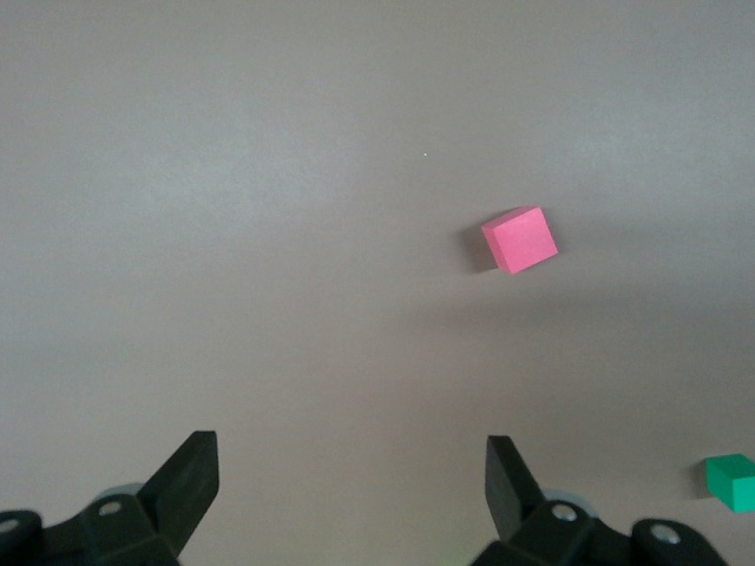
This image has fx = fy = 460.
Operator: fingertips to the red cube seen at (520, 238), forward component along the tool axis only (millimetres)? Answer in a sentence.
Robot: In the pointing direction, the distance still to close between the jaws and the red cube seen at (520, 238) is 369 millimetres.
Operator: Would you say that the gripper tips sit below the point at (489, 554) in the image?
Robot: No.
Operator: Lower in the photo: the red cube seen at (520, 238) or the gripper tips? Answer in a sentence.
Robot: In the photo, the gripper tips appear lower than the red cube seen at (520, 238).
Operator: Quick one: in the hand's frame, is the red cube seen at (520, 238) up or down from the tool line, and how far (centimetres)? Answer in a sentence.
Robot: The up/down move of the end effector in its own frame that lines it up with the red cube seen at (520, 238) is 8.7 centimetres up.
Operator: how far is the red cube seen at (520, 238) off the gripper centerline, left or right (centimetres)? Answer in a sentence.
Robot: The arm's lateral step to align the jaws with the red cube seen at (520, 238) is 17.0 centimetres right.
